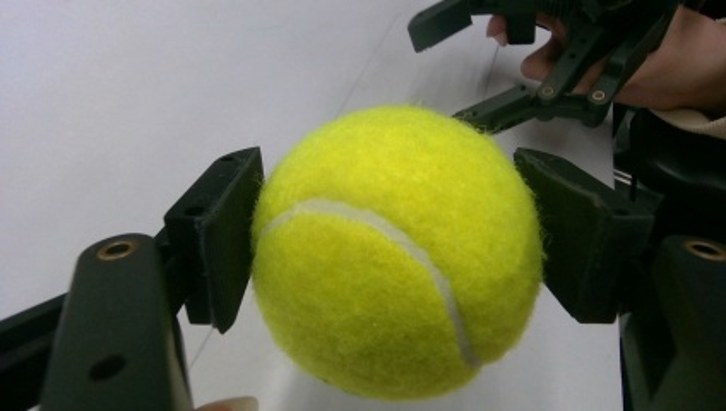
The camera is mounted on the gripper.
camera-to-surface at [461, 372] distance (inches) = 3.1
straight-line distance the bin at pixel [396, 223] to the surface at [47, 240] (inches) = not in this picture
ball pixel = [396, 249]
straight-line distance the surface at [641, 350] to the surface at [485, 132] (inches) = 5.9
